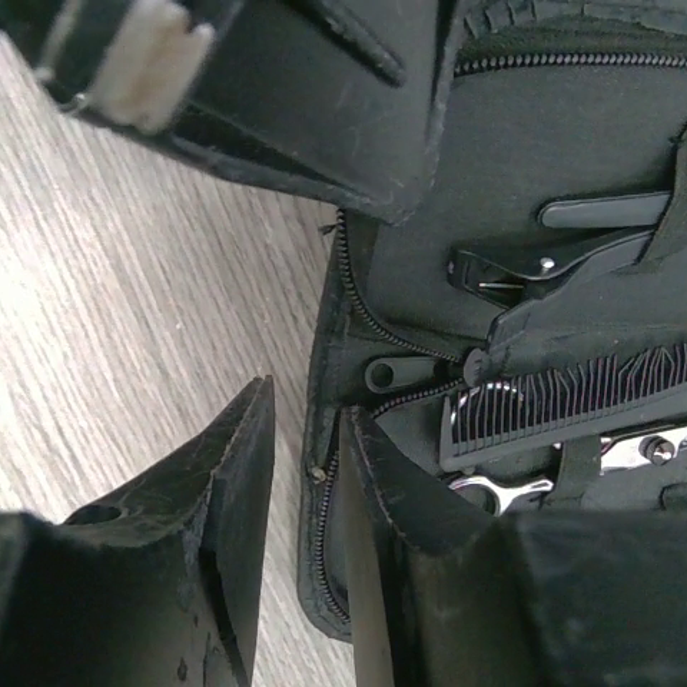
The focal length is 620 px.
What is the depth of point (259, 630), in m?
0.201
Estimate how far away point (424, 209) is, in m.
0.175
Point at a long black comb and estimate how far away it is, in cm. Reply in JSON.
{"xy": [527, 411], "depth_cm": 19.2}
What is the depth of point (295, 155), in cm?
9.7
